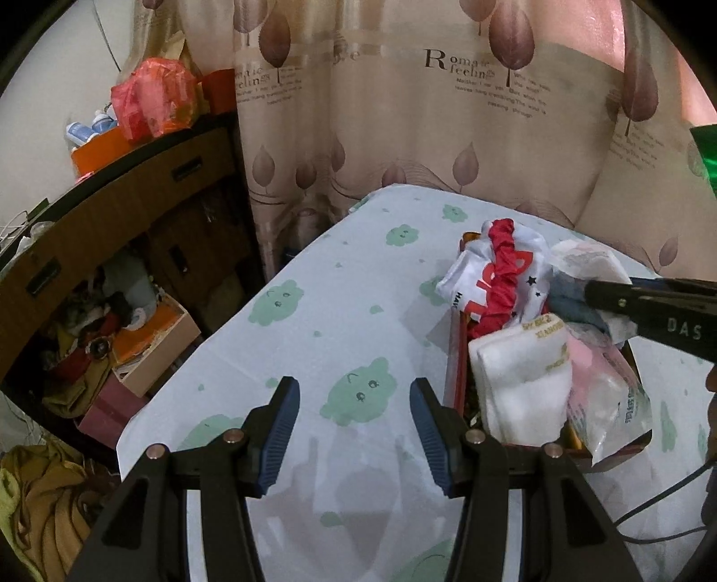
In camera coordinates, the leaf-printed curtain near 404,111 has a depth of 41.6 cm.
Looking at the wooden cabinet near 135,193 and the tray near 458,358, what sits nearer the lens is the tray.
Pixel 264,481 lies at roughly 6.5 cm from the camera.
